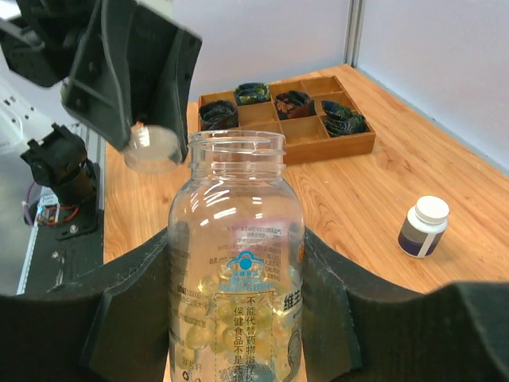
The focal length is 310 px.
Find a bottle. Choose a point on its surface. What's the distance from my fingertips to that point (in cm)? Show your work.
Where the fingertips would meet: pixel (238, 229), depth ≈ 14.9 cm
Bottle: pixel (425, 224), depth ≈ 40.9 cm
Ahead = object depth - fingertip depth = 40.9 - 14.9 = 26.0 cm
Right of the fingertips ≈ 23.7 cm
Down from the fingertips ≈ 2.8 cm
Straight-line distance = sqrt(ahead^2 + right^2 + down^2) = sqrt(26.0^2 + 23.7^2 + 2.8^2) = 35.3 cm
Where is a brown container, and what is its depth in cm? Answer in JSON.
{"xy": [310, 143], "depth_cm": 59.1}
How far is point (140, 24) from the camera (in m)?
0.231
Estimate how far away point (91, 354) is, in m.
0.061
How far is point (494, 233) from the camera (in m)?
0.467
